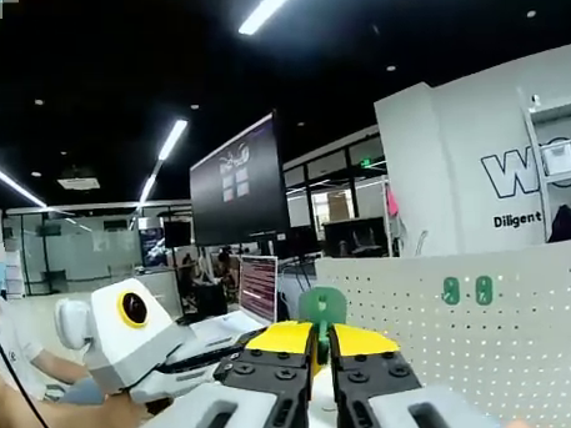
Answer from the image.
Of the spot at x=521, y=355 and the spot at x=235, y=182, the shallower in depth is the spot at x=521, y=355.
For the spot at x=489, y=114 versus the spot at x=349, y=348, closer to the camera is the spot at x=349, y=348.
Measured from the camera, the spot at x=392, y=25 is 169 cm away.
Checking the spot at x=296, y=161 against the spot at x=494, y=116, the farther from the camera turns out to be the spot at x=296, y=161.
